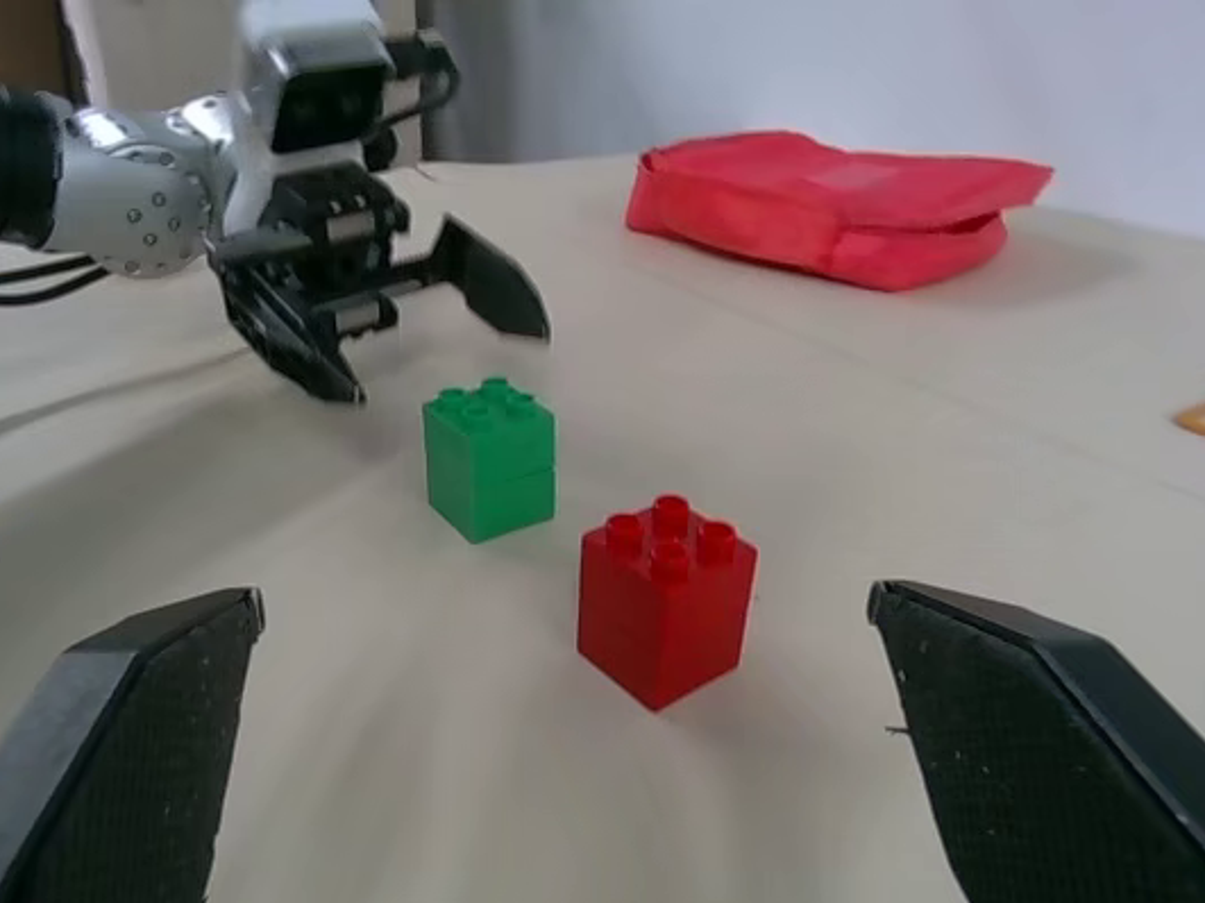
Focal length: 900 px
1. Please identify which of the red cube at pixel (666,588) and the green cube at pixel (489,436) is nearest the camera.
red cube
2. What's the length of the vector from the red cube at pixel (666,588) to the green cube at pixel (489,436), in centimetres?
9.1
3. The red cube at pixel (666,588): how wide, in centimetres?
4.1
